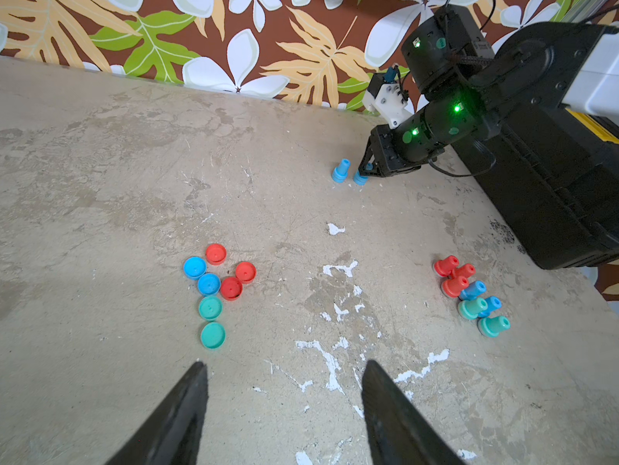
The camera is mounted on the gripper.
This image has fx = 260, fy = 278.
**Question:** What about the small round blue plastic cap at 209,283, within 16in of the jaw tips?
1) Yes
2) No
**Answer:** 1

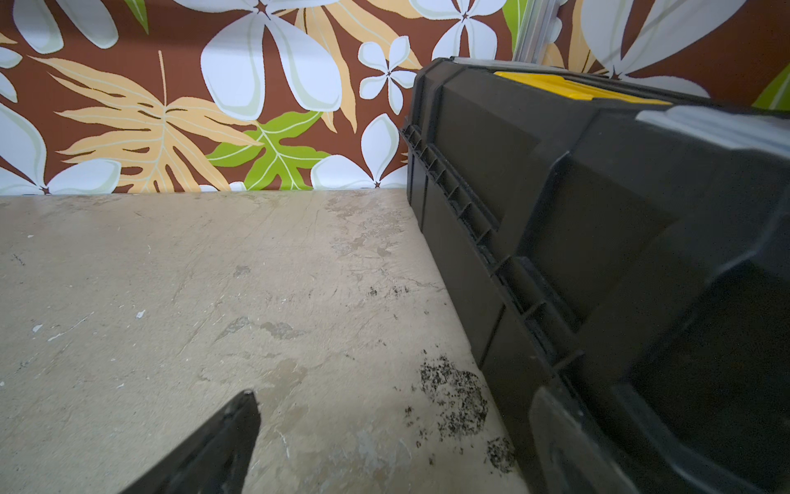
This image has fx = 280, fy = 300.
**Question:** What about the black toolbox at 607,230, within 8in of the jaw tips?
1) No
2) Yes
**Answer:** 2

